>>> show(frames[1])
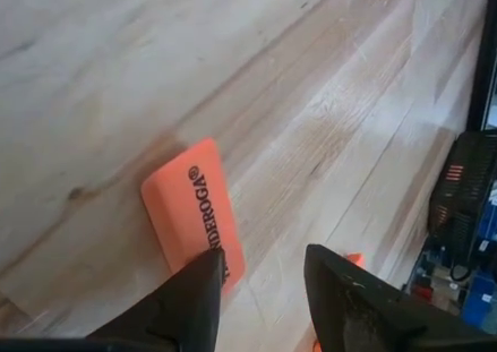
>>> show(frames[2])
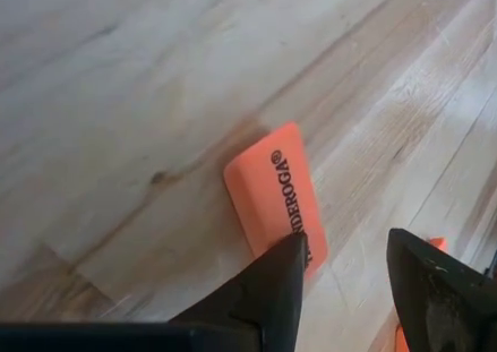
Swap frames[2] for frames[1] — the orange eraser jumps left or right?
left
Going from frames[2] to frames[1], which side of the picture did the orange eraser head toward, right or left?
left
